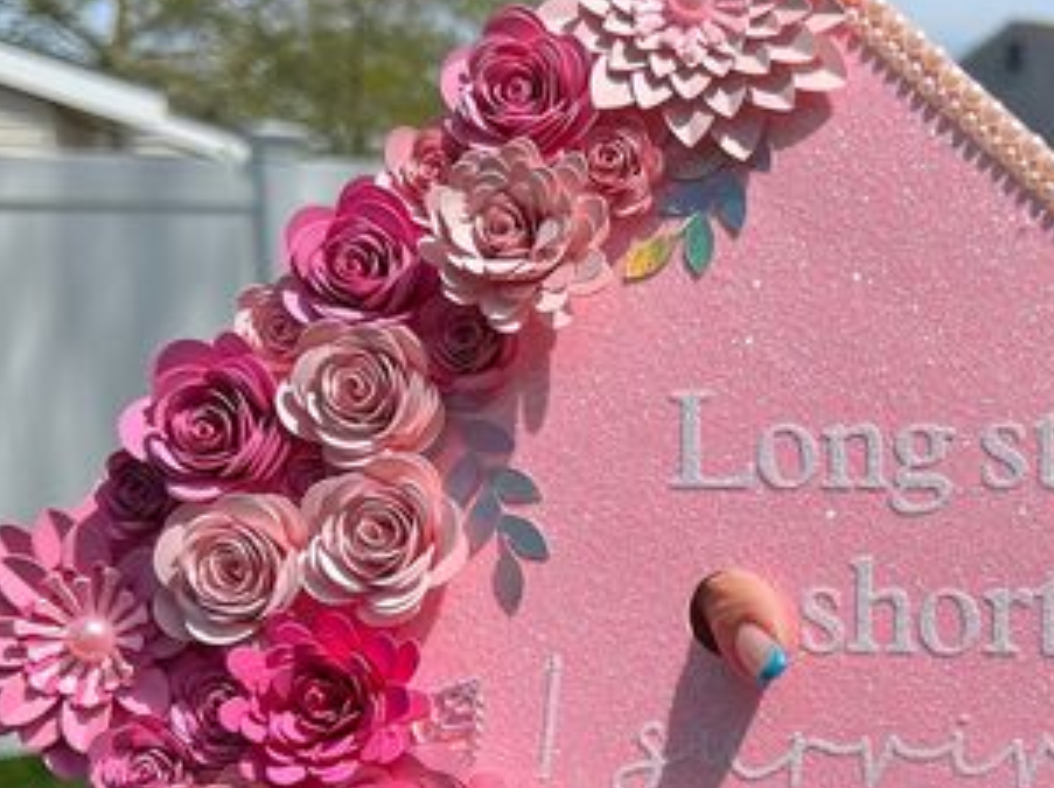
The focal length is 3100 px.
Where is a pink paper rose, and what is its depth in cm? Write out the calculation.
Location: (57, 639)
Opposite edges: (54, 509), (57, 775)
Size in the image = sqrt((57 - 54)**2 + (775 - 509)**2) = 266 px
Physical size ~ 6.6 cm
Depth = focal length * physical size / size in the image = 3100 * 6.6 / 266 = 76.9 cm
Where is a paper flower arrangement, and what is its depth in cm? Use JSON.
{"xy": [323, 663], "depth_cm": 74.7}
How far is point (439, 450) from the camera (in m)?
0.763
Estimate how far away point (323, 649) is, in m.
0.747
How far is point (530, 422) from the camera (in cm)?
76.1
